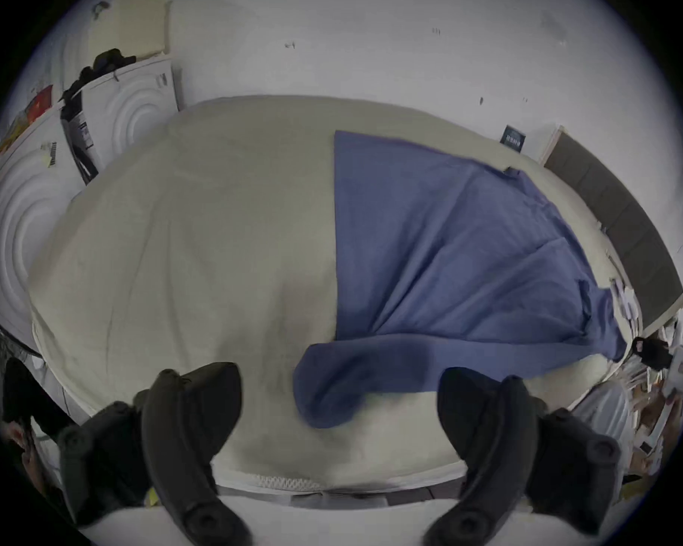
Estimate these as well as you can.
Report the depth value at the spot at pixel (242, 101). No need to be exact. Say it as you would aloud.
Answer: six hundred fourteen millimetres
How far into the scene is the spot at pixel (335, 187), counting from the camera? No need to be exact. Say it as you would aloud.
Answer: two hundred sixty-one millimetres
What's the extra depth of the spot at pixel (320, 182) beyond the spot at pixel (253, 323)? No need to be exact. Say it as you would aloud.
Answer: one hundred eleven millimetres
How far is the spot at pixel (320, 182) away from the spot at pixel (305, 420)? No need to be exact. Say it as you would aloud.
Answer: two hundred sixty-five millimetres
